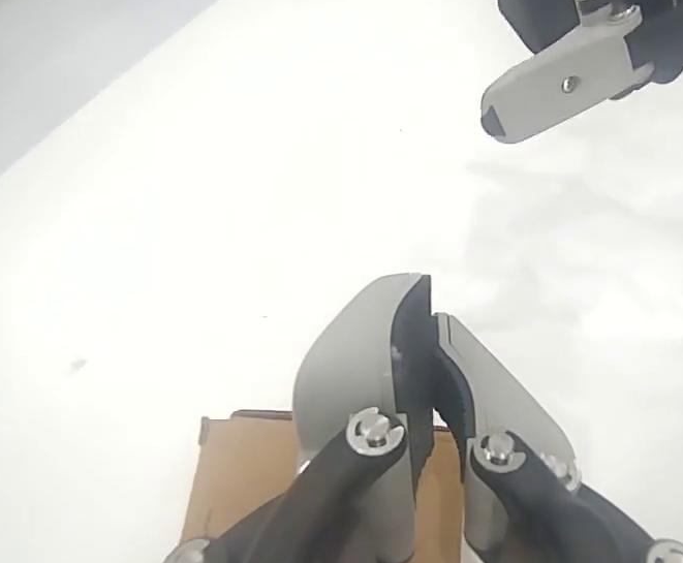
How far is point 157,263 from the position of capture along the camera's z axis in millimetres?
339

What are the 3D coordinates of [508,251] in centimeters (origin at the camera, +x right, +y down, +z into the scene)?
(10.1, -1.9, 29.0)

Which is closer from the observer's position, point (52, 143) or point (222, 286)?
point (222, 286)

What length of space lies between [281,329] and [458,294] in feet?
0.338

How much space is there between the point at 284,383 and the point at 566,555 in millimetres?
217

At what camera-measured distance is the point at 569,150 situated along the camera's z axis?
1.075 feet

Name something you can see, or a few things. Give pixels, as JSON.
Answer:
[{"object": "carton", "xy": [236, 493]}]

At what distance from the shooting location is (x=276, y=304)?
0.994 ft

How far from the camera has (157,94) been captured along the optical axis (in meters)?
0.446

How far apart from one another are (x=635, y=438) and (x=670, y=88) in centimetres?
28.3

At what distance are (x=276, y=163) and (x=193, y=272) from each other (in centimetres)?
10.1

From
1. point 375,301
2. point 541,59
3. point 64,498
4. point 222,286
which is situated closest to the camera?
point 375,301

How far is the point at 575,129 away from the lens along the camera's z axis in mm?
338

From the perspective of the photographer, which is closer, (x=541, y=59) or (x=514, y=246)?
(x=541, y=59)

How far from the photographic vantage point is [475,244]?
11.73 inches

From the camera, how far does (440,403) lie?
0.111 m

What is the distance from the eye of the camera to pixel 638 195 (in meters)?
0.295

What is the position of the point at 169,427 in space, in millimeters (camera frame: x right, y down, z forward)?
(-89, 76, 271)
